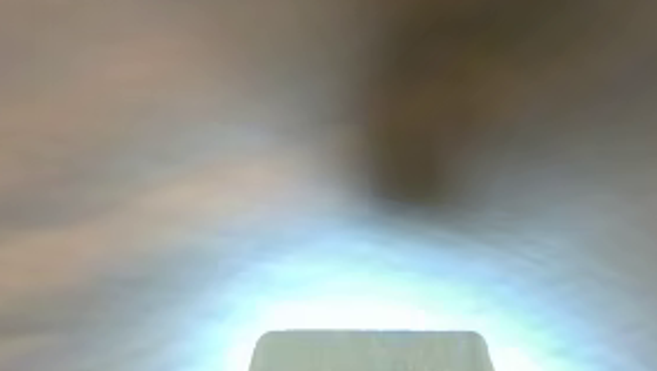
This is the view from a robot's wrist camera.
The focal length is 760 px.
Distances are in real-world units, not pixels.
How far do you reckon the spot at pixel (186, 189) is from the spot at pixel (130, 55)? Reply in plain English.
The distance is about 0.027 metres.

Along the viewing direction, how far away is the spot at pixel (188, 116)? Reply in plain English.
It's roughly 0.148 metres from the lens.

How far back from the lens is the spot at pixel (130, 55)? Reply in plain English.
0.147 metres from the camera.

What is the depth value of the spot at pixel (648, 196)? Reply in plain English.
Roughly 0.135 metres from the viewpoint.

